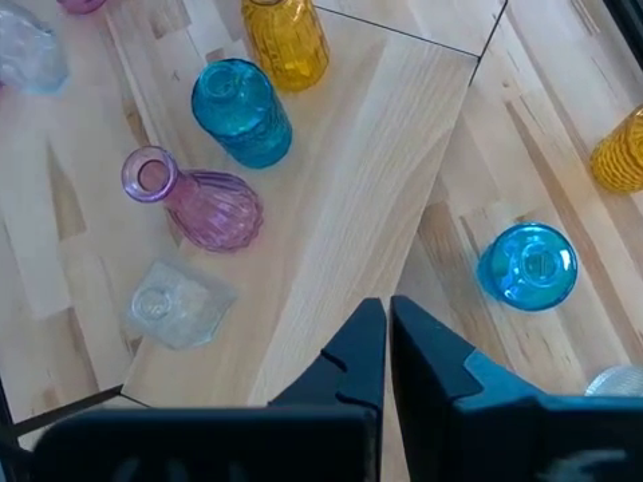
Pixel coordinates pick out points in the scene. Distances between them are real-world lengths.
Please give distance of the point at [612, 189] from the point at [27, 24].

54 centimeters.

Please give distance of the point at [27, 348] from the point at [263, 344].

26 centimeters.

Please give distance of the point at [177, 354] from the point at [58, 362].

15 centimeters.

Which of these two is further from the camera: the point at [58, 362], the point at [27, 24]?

The point at [58, 362].

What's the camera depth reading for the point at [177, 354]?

40 centimeters.

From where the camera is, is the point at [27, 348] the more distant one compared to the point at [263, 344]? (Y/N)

Y.

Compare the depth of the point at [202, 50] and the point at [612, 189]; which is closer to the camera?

The point at [612, 189].

